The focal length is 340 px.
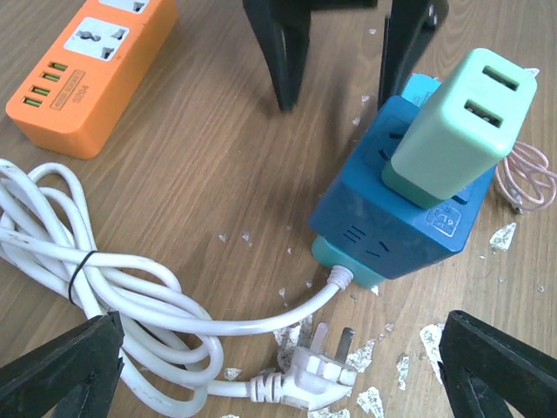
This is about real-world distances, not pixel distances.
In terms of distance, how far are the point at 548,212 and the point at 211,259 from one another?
0.816 ft

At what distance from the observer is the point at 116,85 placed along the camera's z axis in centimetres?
23.3

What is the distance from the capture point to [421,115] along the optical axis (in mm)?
123

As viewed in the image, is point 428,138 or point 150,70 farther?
point 150,70

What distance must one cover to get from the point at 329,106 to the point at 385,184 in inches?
5.84

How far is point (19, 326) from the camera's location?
0.19 metres

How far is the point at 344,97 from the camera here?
0.28 metres

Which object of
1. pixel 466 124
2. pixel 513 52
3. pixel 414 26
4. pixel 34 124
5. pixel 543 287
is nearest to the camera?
pixel 466 124

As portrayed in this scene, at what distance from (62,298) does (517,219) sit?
12.20 inches

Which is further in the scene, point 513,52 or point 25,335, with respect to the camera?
point 513,52

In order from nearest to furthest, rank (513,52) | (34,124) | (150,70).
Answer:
(34,124) → (150,70) → (513,52)

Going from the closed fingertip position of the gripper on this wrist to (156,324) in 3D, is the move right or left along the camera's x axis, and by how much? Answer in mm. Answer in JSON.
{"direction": "left", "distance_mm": 59}

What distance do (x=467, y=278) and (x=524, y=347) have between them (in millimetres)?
176

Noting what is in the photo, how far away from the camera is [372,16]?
317mm

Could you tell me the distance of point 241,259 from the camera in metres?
0.22

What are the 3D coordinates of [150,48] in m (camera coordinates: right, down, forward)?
(-0.098, -0.127, 0.262)

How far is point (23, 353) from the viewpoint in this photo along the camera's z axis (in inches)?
7.33

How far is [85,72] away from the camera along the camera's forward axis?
0.736 ft

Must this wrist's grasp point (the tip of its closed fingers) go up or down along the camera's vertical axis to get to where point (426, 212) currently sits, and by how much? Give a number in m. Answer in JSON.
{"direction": "up", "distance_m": 0.034}

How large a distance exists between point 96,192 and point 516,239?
0.29 m

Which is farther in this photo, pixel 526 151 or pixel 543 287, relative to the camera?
pixel 526 151

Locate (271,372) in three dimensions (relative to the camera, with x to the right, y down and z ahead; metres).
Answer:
(-0.003, 0.091, 0.194)

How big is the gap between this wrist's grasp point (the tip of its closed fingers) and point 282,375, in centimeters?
10.1

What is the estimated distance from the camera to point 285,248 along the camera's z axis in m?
0.22

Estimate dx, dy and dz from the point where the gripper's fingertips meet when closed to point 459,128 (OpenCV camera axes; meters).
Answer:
(0.054, -0.059, 0.006)

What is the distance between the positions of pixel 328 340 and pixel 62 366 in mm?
160

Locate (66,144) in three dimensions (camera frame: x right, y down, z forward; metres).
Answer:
(-0.136, -0.044, 0.218)
